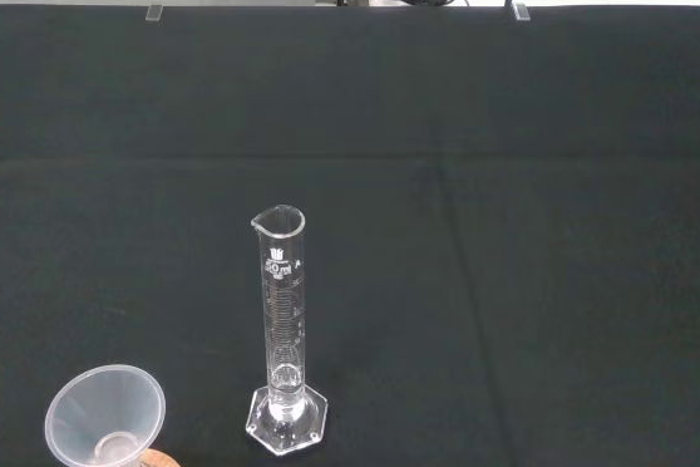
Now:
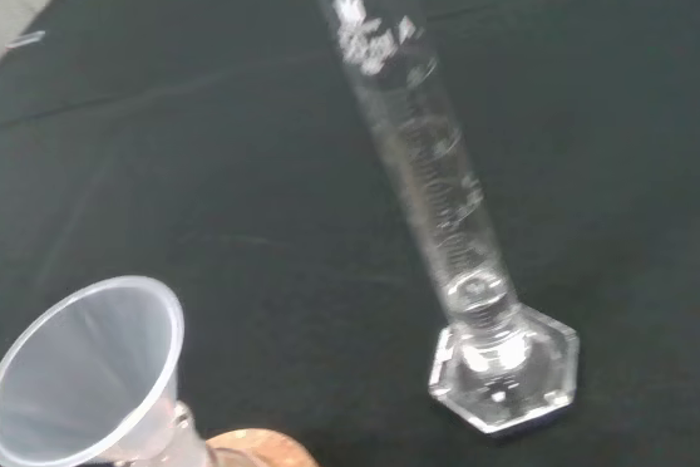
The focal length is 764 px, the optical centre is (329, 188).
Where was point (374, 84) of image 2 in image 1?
[275, 283]
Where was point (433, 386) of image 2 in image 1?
[247, 425]
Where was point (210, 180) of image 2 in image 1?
[79, 252]
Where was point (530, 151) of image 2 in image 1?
[311, 276]
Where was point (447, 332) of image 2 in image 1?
[256, 393]
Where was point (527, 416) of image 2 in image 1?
[299, 446]
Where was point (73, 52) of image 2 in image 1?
out of view
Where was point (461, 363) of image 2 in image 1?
[265, 413]
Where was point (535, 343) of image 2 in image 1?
[308, 405]
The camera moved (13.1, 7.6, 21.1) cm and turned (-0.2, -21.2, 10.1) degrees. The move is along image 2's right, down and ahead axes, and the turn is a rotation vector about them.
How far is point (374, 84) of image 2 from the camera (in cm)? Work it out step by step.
Match in image 1: (275, 283)
Lens distortion: small
With the camera's turn undone = (275, 283) rotated by (0.2, 21.2, -10.1) degrees = (582, 267)
Disparity in x = 582 - 374 = 208 px
Pixels from centre = 582 - 329 = 253 px
Depth = (focal length * move right - pixels from centre * move ahead) / disparity = (764 * 13.1 - 253 * 21.1) / 208 = (10008.4 - 5338.3) / 208 = 4670.1 / 208 = 22.5 cm
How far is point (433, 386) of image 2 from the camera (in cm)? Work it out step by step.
Match in image 1: (247, 425)
Lens distortion: small
With the camera's turn undone = (247, 425) rotated by (0.2, 21.2, -10.1) degrees = (579, 417)
Disparity in x = 579 - 433 = 146 px
Pixels from centre = 579 - 329 = 250 px
Depth = (focal length * move right - pixels from centre * move ahead) / disparity = (764 * 13.1 - 250 * 21.1) / 146 = (10008.4 - 5275) / 146 = 4733.4 / 146 = 32.4 cm
